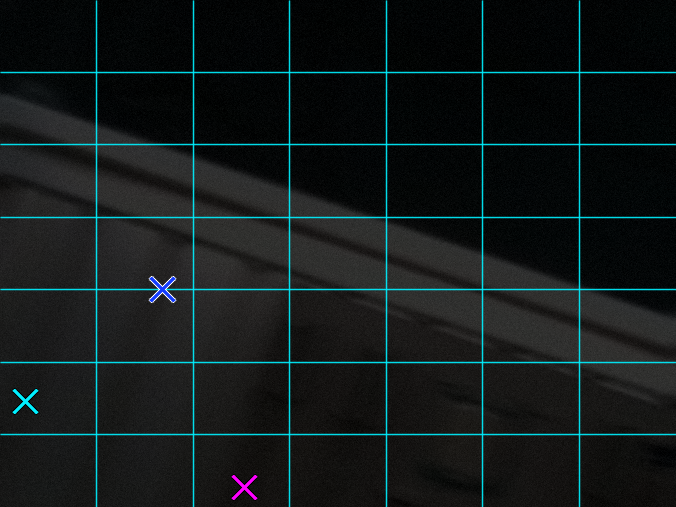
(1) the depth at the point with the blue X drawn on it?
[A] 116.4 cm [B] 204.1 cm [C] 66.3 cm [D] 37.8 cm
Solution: D
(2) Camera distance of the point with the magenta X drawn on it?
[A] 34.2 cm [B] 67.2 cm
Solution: A
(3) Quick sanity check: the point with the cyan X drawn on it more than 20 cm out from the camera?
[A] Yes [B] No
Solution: A
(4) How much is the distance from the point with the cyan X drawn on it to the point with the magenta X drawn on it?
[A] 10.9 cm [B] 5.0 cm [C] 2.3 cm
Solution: A
